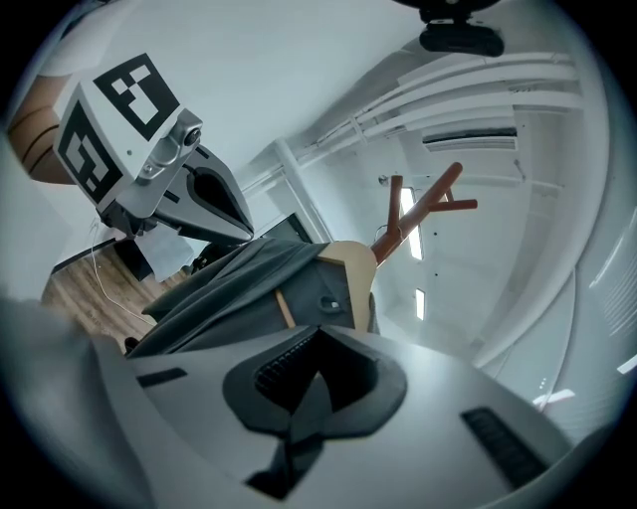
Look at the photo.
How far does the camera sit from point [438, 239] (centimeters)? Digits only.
187.2
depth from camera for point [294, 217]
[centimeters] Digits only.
242.7
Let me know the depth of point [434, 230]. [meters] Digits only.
1.850
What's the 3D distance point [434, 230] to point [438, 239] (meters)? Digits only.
0.157
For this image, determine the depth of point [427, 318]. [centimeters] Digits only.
299.3
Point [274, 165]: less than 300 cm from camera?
Yes
